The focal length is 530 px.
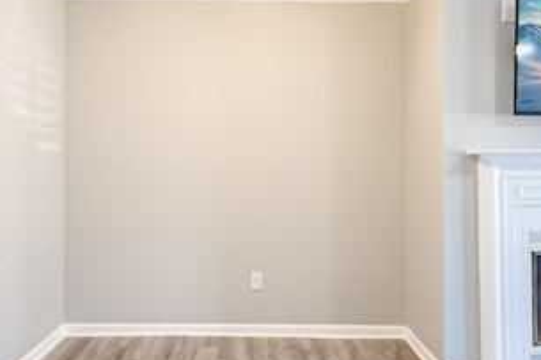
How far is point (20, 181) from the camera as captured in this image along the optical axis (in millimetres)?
3104

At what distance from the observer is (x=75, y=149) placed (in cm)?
382

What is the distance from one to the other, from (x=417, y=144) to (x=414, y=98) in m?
0.34

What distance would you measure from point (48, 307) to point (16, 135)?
49.3 inches

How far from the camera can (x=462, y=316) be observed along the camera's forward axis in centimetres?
315

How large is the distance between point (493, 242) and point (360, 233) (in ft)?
3.46

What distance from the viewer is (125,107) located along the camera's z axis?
12.6 ft

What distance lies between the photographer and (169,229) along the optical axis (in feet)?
12.7

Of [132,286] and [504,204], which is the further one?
[132,286]

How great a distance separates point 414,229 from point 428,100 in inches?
35.9

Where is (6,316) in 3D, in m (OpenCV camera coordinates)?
(-1.50, 0.77, 2.95)

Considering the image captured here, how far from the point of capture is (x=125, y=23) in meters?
3.82

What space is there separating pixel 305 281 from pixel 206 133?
1.31 metres

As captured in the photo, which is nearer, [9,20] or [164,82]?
[9,20]

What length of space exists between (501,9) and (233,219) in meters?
2.21

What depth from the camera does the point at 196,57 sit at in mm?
3841

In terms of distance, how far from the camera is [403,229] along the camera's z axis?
12.8 feet

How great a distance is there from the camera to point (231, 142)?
387 centimetres

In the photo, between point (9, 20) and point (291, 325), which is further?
point (291, 325)

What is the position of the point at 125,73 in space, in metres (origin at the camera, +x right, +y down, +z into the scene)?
(-1.08, -0.79, 3.83)

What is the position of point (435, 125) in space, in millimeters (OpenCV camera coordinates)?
(1005, -340, 3252)
